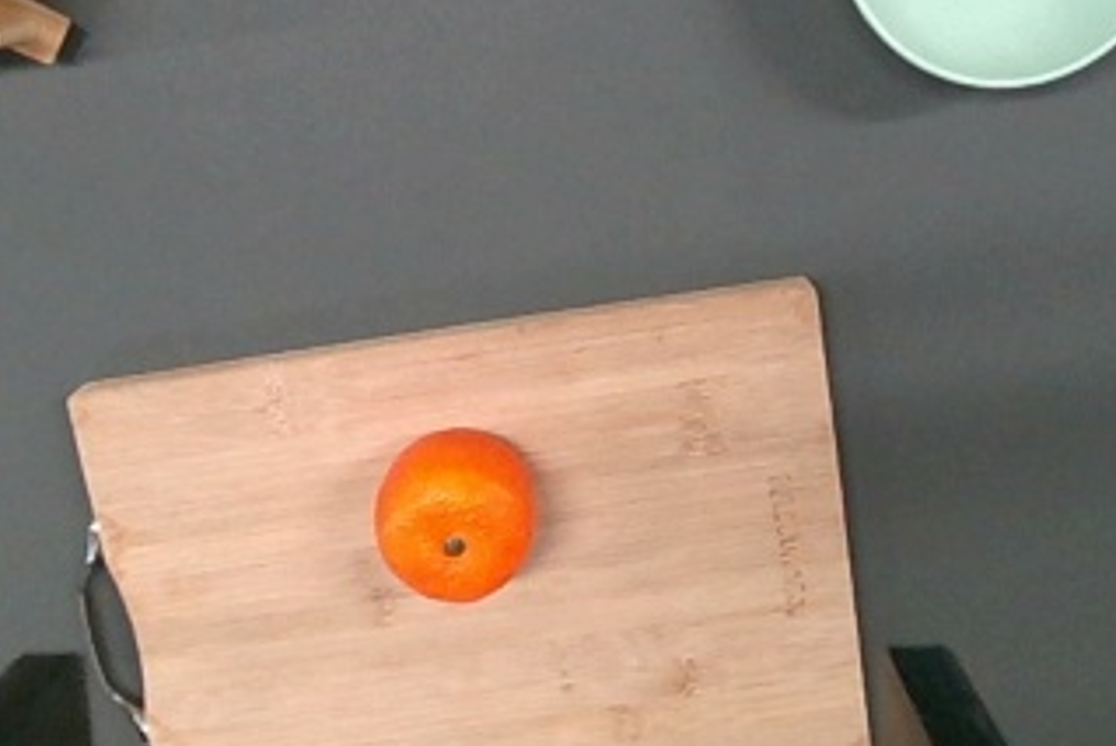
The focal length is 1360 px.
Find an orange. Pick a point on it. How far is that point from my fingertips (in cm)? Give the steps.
Where the fingertips would meet: at (492, 738), depth ≈ 16.4 cm
Orange: at (453, 509), depth ≈ 54.7 cm
Ahead = object depth − fingertip depth = 54.7 − 16.4 = 38.3 cm
Right of the fingertips ≈ -4.0 cm
Down from the fingertips ≈ 5.2 cm
Straight-line distance = √(ahead² + right² + down²) = √(38.3² + (-4.0)² + 5.2²) = 38.9 cm
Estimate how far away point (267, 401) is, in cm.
59.5
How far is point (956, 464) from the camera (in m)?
0.616
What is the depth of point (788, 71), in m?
0.583
